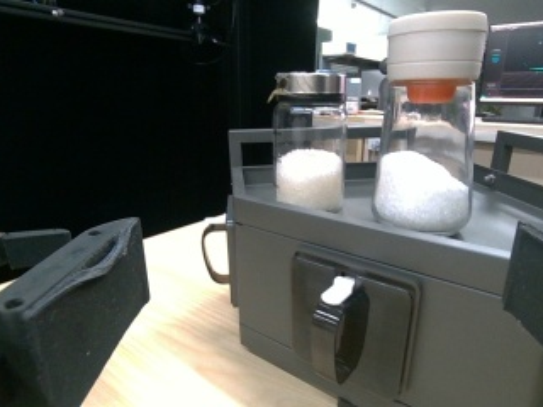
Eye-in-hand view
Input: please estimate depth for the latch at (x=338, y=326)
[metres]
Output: 0.186 metres
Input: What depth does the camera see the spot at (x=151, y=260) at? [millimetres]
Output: 475 millimetres
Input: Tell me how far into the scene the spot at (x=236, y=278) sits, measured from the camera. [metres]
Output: 0.287 metres
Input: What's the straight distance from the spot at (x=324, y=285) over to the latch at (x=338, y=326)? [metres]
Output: 0.030 metres
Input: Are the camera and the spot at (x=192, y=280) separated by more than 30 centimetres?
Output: Yes
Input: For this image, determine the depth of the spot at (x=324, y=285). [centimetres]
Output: 21.2 centimetres
